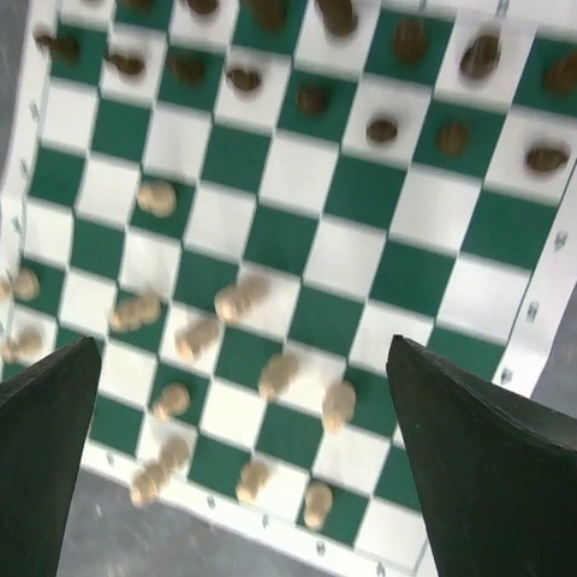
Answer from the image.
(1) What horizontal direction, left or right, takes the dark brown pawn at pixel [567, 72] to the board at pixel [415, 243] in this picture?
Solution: left
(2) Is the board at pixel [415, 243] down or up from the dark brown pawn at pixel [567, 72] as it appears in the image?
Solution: down
